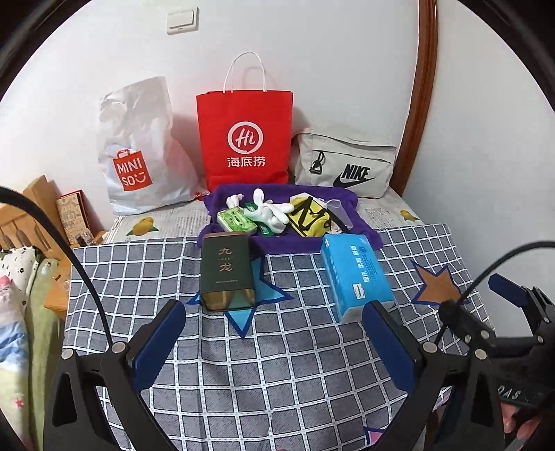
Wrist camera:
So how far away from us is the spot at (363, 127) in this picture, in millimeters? 627mm
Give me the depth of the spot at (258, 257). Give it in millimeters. 408mm
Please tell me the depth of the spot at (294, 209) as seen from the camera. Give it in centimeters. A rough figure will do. 45cm
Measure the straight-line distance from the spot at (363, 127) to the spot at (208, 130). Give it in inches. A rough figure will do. 21in
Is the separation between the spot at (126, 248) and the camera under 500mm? Yes
